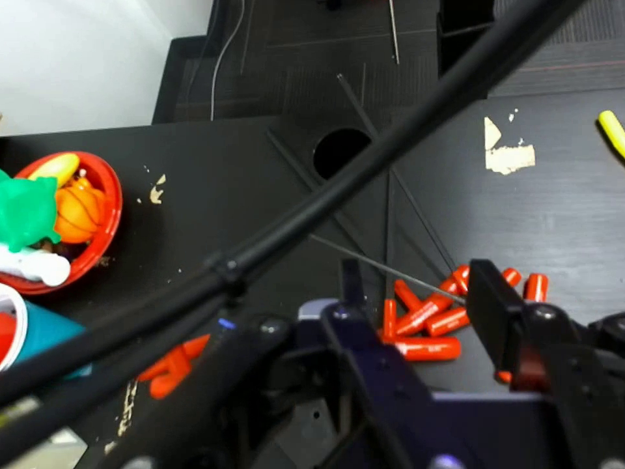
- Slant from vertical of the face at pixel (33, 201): 13 degrees
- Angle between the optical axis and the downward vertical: 25 degrees
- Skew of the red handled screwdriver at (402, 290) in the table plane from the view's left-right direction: 52 degrees
